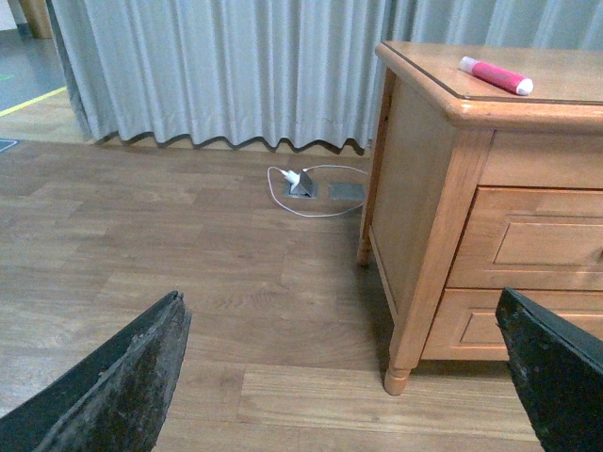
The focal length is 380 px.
What's farther from the viewpoint: the surface at (283, 290) or the marker? That would be the surface at (283, 290).
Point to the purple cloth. This image doesn't seem to have a purple cloth in it.
